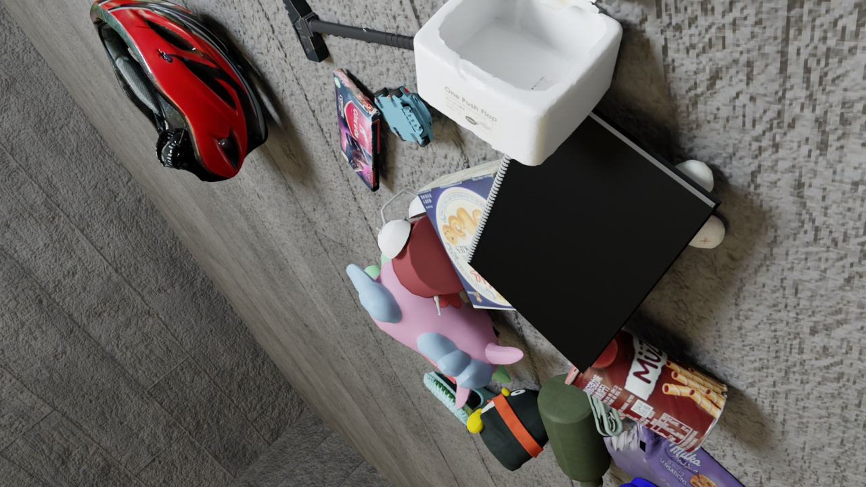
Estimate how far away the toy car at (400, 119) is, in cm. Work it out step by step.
Edge pixels: (392, 88), (424, 146)
True size ≈ 6.5 cm
Size in pixels = √((424 − 392)² + (146 − 88)²) = 66 px
Focal length ≈ 620 px
Distance = focal length × true size / size in pixels = 620 × 6.5 / 66 = 61.1 cm
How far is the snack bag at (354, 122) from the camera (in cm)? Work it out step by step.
Edge pixels: (336, 69), (375, 191)
True size ≈ 14.8 cm
Size in pixels = √((375 − 336)² + (191 − 69)²) = 128 px
Distance = focal length × true size / size in pixels = 620 × 14.8 / 128 = 71.7 cm
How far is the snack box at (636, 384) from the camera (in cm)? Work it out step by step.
Edge pixels: (572, 366), (704, 440)
True size ≈ 13.5 cm
Size in pixels = √((704 − 572)² + (440 − 366)²) = 151 px
Distance = focal length × true size / size in pixels = 620 × 13.5 / 151 = 55.4 cm
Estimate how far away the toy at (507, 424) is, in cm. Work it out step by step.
Edge pixels: (481, 438), (538, 392)
True size ≈ 10.2 cm
Size in pixels = √((538 − 481)² + (438 − 392)²) = 73 px
Distance = focal length × true size / size in pixels = 620 × 10.2 / 73 = 86.6 cm
